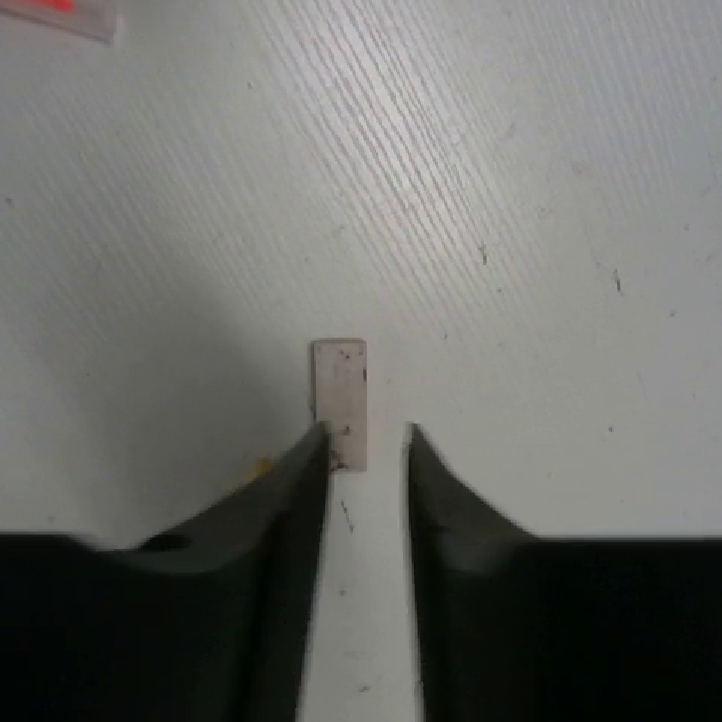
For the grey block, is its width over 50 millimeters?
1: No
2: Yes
1
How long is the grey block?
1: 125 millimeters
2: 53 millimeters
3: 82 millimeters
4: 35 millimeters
2
